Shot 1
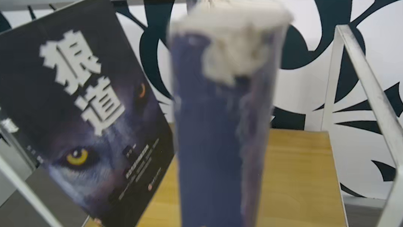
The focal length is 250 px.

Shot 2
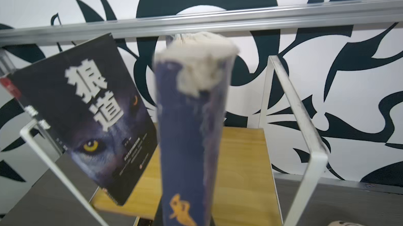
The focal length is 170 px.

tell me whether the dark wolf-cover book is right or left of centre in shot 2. left
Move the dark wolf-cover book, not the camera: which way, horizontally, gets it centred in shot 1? right
